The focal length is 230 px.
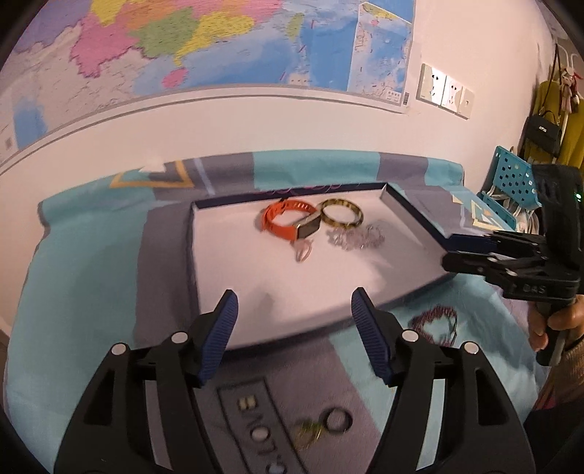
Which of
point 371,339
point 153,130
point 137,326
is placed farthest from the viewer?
point 153,130

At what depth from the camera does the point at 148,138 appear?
264 mm

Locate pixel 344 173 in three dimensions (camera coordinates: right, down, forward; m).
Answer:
(0.094, -0.117, 0.405)

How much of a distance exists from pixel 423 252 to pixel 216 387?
285 millimetres

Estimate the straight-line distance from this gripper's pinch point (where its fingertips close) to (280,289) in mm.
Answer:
80

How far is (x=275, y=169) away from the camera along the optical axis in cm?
35.5

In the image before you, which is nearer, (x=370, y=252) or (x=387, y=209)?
(x=370, y=252)

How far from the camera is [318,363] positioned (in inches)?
6.24

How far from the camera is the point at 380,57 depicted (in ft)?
0.940

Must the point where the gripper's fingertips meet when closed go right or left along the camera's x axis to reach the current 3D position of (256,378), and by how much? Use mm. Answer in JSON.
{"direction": "left", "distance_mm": 28}

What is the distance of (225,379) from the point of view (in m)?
0.139

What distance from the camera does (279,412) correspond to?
0.125 m

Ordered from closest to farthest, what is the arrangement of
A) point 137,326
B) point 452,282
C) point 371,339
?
point 371,339 < point 137,326 < point 452,282

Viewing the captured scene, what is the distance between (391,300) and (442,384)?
0.104 metres

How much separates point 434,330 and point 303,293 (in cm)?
14.5

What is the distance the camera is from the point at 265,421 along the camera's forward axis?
0.389ft

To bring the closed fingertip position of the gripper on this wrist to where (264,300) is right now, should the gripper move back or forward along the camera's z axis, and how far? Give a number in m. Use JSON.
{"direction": "forward", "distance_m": 0.066}

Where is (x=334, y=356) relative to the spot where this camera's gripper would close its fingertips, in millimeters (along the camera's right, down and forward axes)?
(34, 65, 33)

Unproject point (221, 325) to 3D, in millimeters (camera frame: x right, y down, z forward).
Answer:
(-31, 39, 89)

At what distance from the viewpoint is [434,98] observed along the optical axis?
1.198 ft

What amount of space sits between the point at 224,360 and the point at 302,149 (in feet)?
1.105

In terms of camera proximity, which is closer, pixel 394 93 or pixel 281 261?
pixel 281 261

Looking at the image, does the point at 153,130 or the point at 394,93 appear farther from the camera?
the point at 394,93

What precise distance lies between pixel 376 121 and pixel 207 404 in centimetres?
48.6

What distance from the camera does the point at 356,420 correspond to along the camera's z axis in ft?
0.398

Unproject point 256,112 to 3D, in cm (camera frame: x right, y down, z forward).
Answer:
(-5.8, -18.8, 30.4)

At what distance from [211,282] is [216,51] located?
0.991 ft
